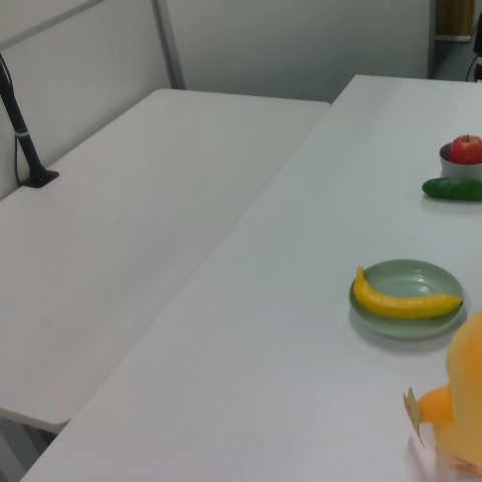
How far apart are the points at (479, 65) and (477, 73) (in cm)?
1.3
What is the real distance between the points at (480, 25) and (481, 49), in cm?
3.5
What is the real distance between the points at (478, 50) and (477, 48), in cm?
0.4
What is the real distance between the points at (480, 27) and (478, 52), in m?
0.036
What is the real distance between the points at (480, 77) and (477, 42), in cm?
6.0
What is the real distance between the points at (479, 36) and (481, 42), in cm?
2.8
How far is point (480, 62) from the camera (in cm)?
95.6
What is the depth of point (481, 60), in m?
0.954
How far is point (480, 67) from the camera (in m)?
0.959
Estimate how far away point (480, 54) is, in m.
0.937
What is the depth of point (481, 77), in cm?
96.7
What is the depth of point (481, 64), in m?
0.956
